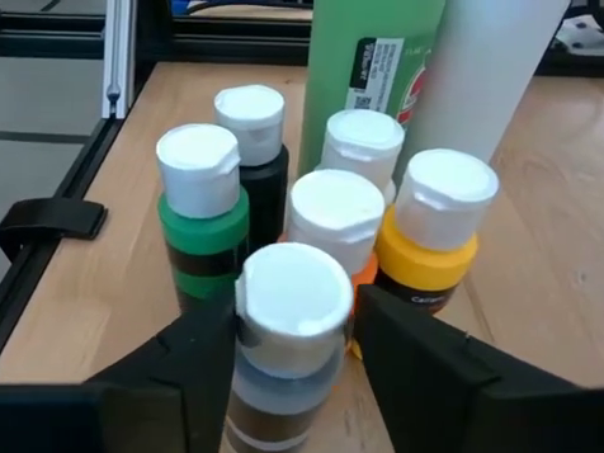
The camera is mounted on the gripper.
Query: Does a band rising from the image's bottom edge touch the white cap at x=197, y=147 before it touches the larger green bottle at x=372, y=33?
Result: Yes
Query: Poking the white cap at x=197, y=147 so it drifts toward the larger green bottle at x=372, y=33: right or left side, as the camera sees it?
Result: Left
